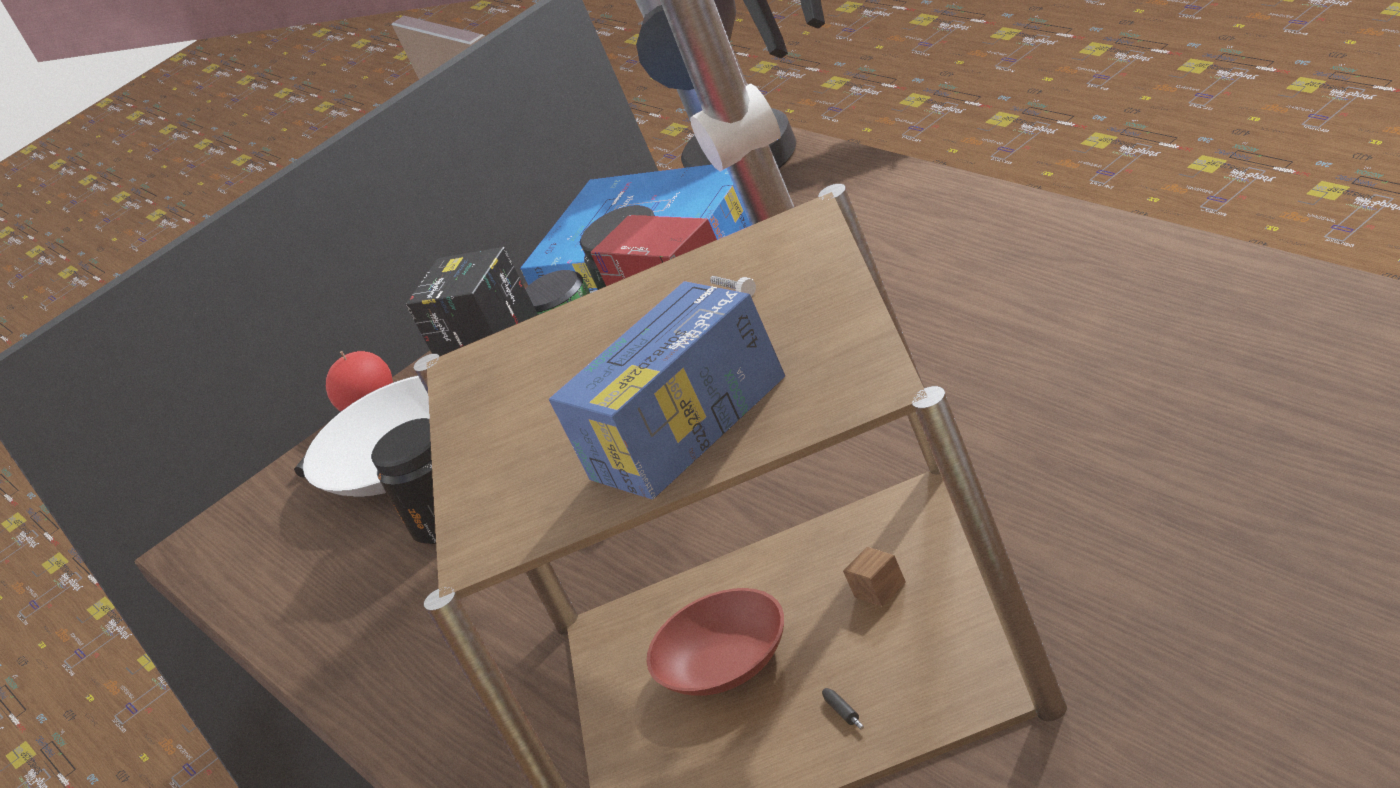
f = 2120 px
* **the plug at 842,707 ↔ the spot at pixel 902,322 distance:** 0.52 metres
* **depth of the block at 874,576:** 1.60 metres
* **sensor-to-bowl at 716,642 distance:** 1.65 metres
